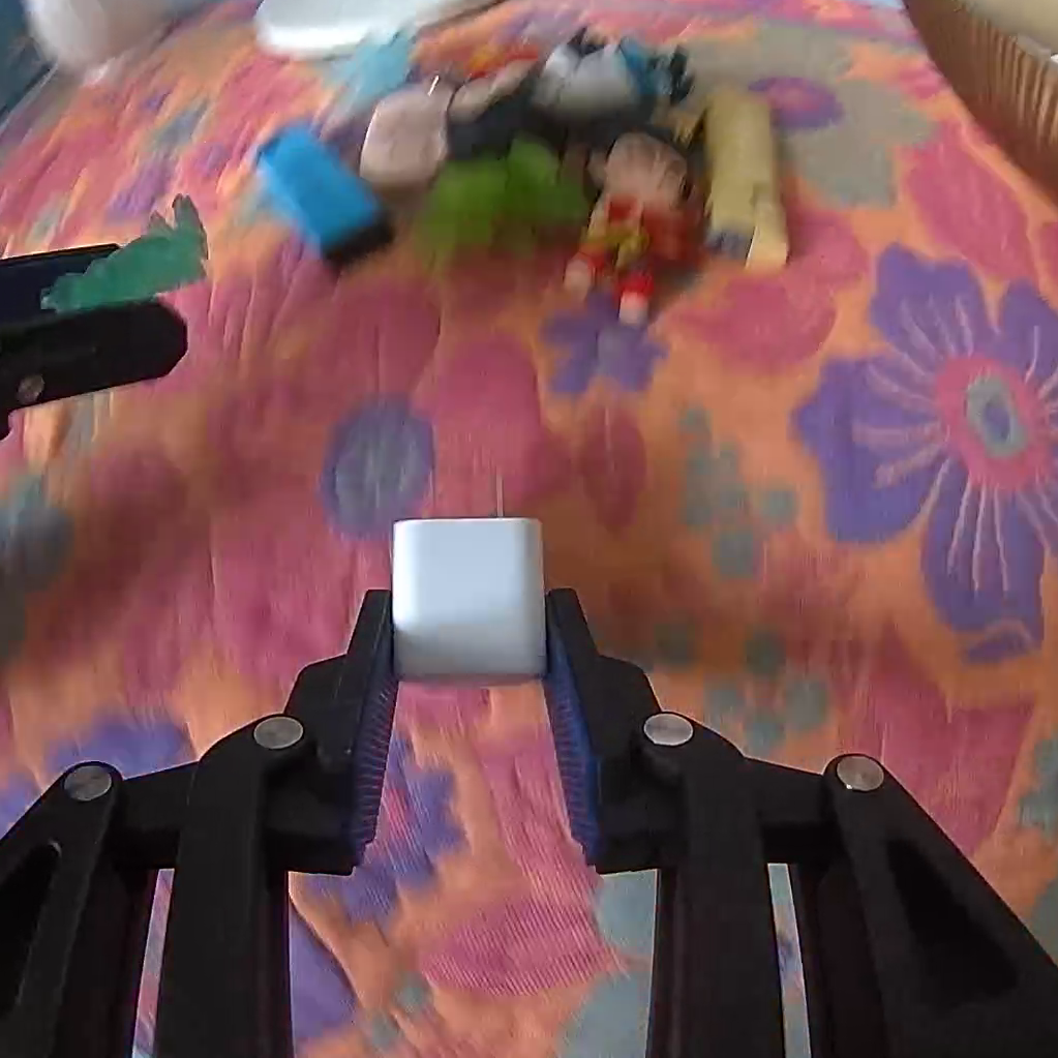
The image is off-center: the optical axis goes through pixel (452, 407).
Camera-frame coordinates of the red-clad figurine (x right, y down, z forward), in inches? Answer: (1.8, -2.1, 5.9)
